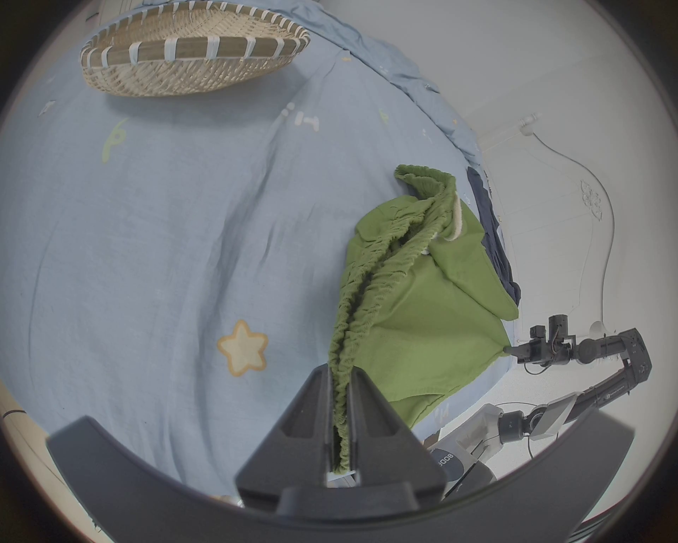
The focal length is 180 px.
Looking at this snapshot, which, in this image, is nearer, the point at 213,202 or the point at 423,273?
the point at 213,202

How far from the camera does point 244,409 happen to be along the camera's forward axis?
0.331 feet

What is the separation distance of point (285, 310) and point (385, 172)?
0.759 ft

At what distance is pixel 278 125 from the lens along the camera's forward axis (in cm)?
15.6

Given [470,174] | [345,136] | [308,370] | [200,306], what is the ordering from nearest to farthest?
1. [200,306]
2. [308,370]
3. [345,136]
4. [470,174]

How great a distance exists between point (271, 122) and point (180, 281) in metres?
0.175

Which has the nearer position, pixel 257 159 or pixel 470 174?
pixel 257 159

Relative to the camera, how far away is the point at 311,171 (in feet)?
0.561

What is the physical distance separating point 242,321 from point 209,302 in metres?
0.026

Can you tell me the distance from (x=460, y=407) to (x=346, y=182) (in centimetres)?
42.7

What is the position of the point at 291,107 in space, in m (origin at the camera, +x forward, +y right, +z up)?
(0.169, -0.057, 0.196)

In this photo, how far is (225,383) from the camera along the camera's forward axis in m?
0.099

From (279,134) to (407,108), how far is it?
0.484 meters

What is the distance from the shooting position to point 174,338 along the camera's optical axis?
0.087 m

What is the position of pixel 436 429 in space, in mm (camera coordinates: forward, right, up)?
(208, 151, -245)

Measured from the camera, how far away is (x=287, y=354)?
0.128 m

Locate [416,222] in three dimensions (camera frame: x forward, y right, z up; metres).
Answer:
(0.150, 0.068, 0.043)

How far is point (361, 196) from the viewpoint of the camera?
204 mm

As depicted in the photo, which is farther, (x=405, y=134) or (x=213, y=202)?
(x=405, y=134)

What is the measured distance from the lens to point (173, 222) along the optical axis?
99mm

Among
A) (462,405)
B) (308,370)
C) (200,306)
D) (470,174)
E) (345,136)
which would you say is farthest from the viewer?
(470,174)

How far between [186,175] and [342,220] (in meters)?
0.144

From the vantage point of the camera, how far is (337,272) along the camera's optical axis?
0.167 metres
